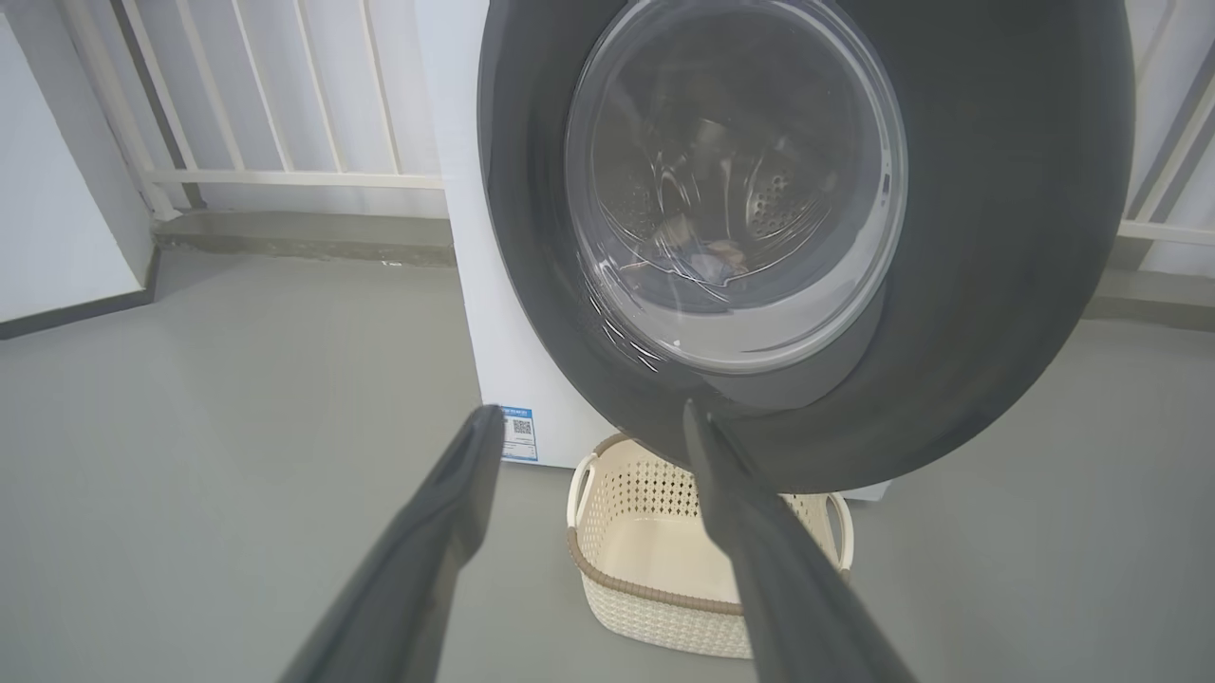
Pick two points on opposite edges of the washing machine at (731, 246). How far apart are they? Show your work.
True size ≈ 54.8 cm
Opposite edges: (455, 246), (1111, 246)
Size in the image = 1111 - 455 = 656 px
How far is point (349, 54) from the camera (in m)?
1.218
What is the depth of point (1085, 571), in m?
0.606
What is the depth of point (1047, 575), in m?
0.603
